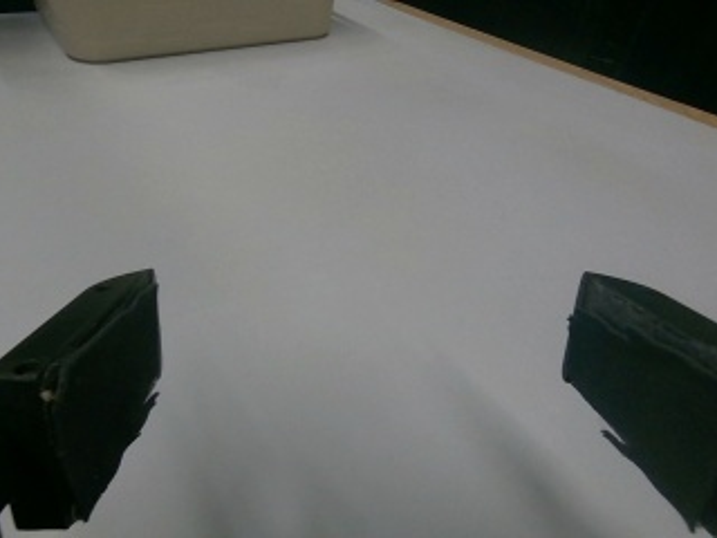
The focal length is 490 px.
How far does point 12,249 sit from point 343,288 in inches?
5.89

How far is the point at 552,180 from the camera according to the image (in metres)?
0.30

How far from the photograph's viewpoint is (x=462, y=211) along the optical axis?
267 millimetres

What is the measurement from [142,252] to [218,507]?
123 millimetres

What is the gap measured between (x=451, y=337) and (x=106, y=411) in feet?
0.48

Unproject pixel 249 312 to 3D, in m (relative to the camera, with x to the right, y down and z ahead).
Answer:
(-0.044, 0.018, 0.194)

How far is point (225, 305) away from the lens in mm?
195

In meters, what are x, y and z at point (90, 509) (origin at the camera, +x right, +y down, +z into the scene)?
(-0.038, 0.034, 0.066)

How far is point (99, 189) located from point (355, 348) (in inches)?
6.48

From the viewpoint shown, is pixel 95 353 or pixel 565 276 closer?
pixel 95 353

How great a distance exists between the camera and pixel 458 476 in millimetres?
153

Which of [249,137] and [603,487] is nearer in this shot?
[603,487]

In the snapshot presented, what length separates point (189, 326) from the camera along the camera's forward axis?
184 millimetres

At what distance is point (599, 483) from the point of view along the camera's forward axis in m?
0.16

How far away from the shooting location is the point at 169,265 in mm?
208

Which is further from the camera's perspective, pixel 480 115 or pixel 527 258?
pixel 480 115

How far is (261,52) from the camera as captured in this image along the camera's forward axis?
16.74 inches
